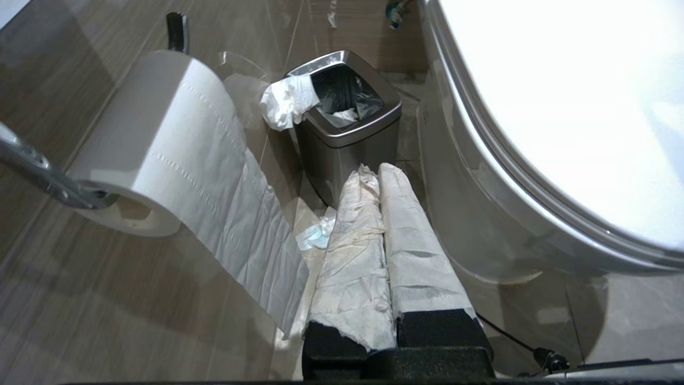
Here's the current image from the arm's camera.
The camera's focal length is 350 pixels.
Q: Looking at this photo, what's the depth of point (x=155, y=85)? A rough figure will do. Spell it out.
A: One hundred eighty-five millimetres.
Q: Is the separation between point (x=41, y=235) and the camera under 85 millimetres?
A: No.
Q: Please compute the straight-line distance between point (x=191, y=180) and point (x=666, y=145). A rough figure will do. Spell it out.
A: Four hundred fifty-seven millimetres.
Q: Tell me how far into the scene point (x=480, y=272) sits, measured from the camera. A rough figure will do. Spell it out.
A: Six hundred ninety-seven millimetres.
